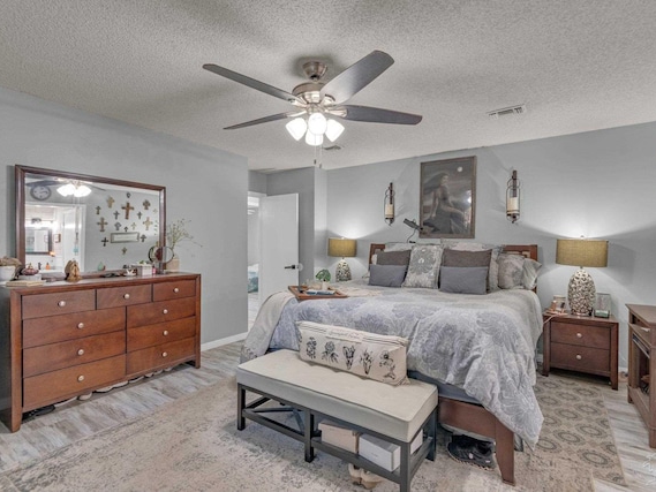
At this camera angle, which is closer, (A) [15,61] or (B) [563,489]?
(B) [563,489]

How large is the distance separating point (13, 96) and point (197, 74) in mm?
1621

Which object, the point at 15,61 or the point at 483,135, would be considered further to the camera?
the point at 483,135

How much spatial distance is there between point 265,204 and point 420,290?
3170 millimetres

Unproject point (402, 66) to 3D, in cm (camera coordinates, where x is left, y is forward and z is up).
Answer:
(-51, 226, 121)

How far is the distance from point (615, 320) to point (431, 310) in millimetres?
2125

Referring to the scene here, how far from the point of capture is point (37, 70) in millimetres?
2452

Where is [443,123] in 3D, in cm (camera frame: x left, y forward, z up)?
(-115, 332, 121)

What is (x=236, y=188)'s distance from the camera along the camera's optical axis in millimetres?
4631

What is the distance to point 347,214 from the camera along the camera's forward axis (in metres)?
5.27

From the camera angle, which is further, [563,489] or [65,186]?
[65,186]

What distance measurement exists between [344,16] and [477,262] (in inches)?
101

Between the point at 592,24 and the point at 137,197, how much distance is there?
3927 mm

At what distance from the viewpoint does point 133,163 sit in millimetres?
3567

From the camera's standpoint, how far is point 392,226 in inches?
189

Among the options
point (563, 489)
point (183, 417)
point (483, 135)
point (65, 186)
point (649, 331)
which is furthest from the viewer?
point (483, 135)

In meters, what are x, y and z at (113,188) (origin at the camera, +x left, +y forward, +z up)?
(2.11, 3.41, 0.57)

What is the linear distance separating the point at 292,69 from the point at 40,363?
279 centimetres

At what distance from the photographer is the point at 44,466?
2.05 metres

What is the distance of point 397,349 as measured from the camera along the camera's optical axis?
2028mm

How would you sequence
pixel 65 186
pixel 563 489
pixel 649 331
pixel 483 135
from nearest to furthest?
pixel 563 489 → pixel 649 331 → pixel 65 186 → pixel 483 135

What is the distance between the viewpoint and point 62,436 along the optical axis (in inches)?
93.1

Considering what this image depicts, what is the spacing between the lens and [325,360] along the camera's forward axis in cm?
228
